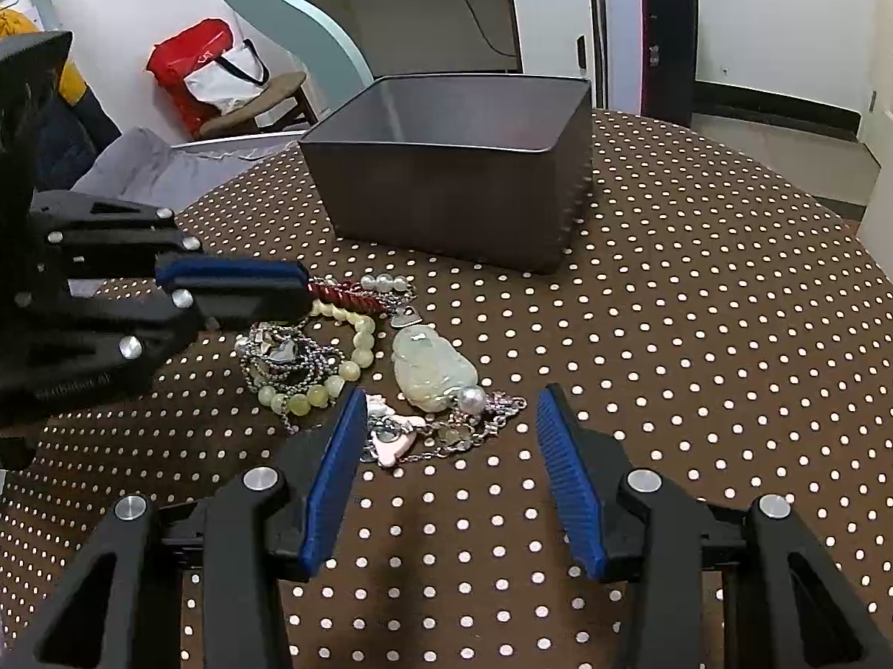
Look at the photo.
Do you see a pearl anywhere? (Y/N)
Y.

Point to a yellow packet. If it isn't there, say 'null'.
null

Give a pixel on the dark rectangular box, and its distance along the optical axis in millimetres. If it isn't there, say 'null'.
(x=450, y=199), 212 mm

